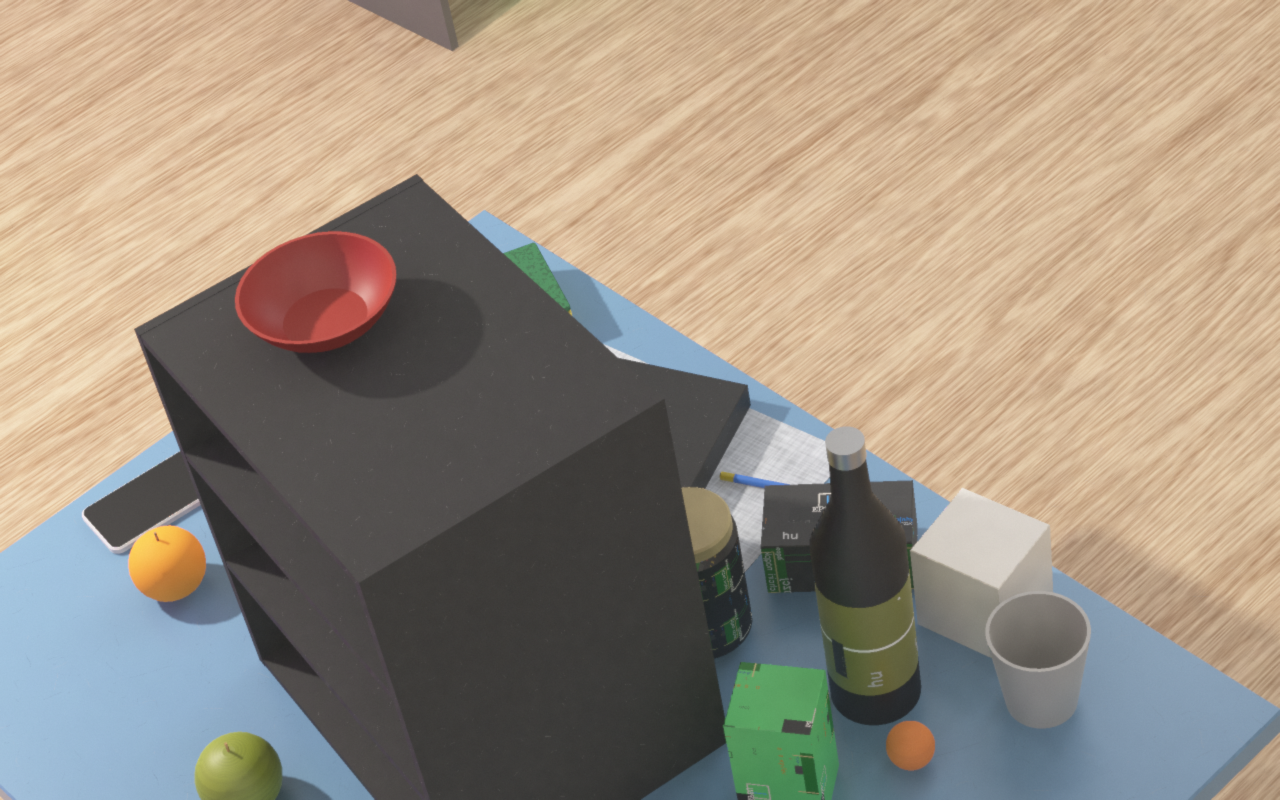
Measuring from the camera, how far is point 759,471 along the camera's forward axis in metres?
2.412

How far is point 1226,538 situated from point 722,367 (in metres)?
0.844

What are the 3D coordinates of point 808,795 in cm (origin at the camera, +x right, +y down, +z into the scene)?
(13.3, 31.2, 209.8)

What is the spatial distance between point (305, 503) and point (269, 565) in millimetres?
339

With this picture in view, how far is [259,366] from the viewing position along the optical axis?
200.4 cm

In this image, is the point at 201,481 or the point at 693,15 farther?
the point at 693,15

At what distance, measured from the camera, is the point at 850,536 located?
6.726 feet

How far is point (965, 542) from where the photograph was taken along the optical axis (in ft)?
7.192

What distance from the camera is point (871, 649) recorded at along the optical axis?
2.124 m

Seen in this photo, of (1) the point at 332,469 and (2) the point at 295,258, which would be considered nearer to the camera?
(1) the point at 332,469

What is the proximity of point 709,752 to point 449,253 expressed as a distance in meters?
0.472

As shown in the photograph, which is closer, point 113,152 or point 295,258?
point 295,258

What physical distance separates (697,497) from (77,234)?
1797 millimetres

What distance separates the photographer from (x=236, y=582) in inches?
88.75

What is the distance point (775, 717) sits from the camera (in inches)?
80.93

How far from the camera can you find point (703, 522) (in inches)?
86.20

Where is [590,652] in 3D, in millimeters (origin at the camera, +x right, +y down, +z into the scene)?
(-38, 193, 2028)

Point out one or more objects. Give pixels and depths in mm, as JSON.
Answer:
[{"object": "box", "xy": [781, 734], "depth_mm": 2048}, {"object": "phone", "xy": [143, 504], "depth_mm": 2483}]
